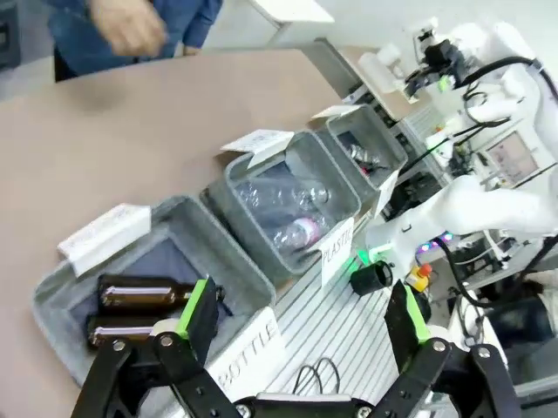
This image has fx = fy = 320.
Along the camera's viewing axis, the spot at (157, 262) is 0.47 m out.
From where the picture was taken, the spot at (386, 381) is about 0.82 m away.
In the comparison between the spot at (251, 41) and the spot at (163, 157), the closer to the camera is the spot at (163, 157).
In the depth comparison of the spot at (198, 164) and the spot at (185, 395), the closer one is the spot at (185, 395).
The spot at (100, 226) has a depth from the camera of 0.40 m.
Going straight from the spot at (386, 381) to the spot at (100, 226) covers 0.87 m.
